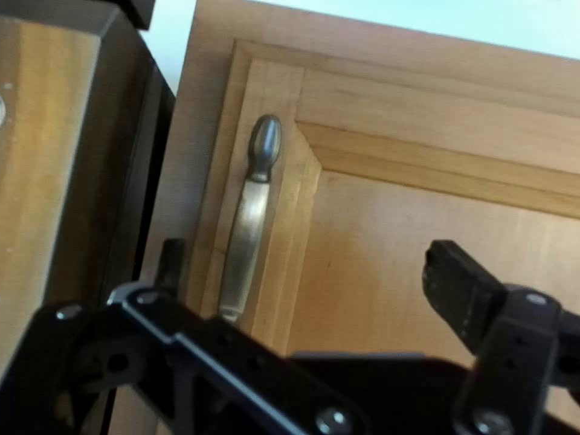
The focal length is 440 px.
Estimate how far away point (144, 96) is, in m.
0.19
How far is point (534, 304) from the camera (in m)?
0.11
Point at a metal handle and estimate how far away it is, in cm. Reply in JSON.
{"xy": [267, 132], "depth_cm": 21.3}
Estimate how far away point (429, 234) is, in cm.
22.3
